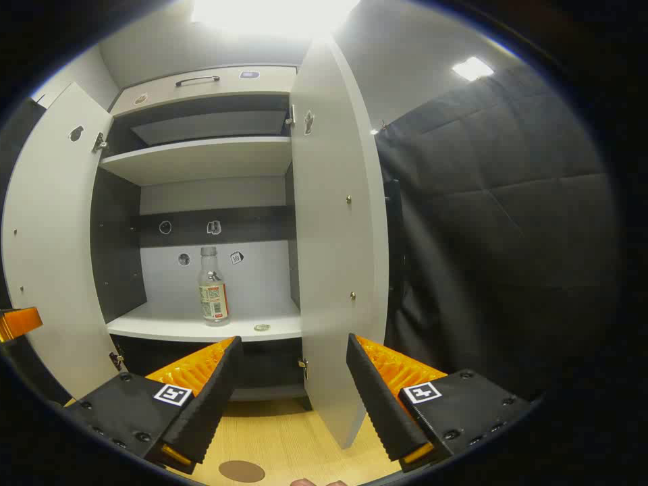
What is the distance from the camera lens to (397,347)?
3.308 ft

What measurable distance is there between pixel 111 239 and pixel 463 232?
50.03 inches

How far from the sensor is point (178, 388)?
0.053 m

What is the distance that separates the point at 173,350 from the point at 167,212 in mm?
582

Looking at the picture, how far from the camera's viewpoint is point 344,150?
0.192 meters

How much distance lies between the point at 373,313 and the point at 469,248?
2.575ft

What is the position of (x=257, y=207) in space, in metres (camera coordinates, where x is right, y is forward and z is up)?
(-0.235, 0.728, 0.146)

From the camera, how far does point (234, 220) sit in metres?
0.690

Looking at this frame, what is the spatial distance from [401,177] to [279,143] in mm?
813

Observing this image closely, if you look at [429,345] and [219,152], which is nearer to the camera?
[219,152]

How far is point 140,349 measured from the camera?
469 millimetres

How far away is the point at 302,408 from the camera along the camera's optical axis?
44.3 cm

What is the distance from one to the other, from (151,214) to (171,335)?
481 millimetres

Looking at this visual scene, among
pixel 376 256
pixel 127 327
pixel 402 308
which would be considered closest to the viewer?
pixel 376 256

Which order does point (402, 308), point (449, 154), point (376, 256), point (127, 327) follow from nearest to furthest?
point (376, 256)
point (127, 327)
point (449, 154)
point (402, 308)

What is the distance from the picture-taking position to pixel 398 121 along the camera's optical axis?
1024 millimetres

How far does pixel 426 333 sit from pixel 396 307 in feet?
0.855

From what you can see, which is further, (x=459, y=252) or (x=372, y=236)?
(x=459, y=252)

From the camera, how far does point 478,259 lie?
683 millimetres

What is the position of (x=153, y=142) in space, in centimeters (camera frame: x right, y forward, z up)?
(-51.8, 43.9, 37.1)

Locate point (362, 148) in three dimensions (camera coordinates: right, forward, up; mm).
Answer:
(34, 158, 88)

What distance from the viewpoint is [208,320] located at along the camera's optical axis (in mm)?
473

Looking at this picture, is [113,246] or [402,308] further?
[402,308]
